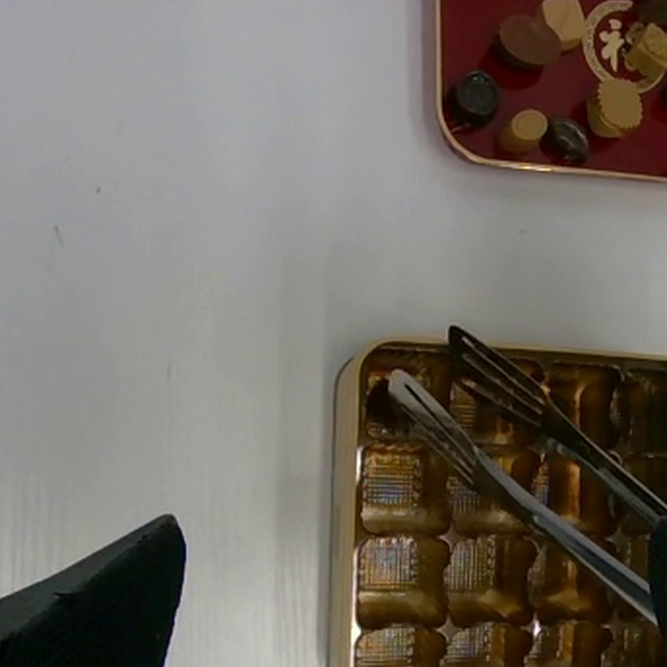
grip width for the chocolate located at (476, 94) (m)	0.03
